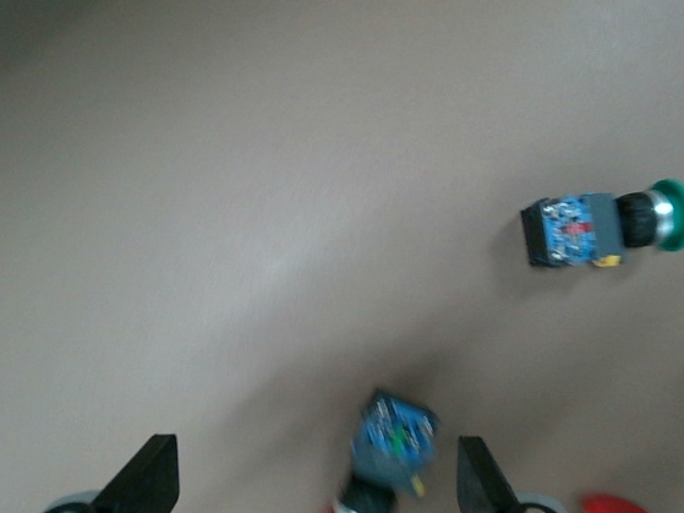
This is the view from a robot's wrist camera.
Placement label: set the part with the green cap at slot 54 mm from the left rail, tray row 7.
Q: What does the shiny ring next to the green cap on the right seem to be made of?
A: Silvery metal
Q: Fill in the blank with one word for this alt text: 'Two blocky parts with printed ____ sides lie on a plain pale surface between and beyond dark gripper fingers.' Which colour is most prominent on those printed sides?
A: Blue
Q: What is the depth value of the point at (379, 475), in cm? Digits only.
A: 23
Q: Are the camera and the spot at pixel (383, 365) more than 37 cm apart? Answer yes or no.
A: no
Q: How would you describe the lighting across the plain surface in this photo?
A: The lighting is dim and uneven, with soft shadows and a darker upper-left corner.
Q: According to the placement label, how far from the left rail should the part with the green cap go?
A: 54 mm
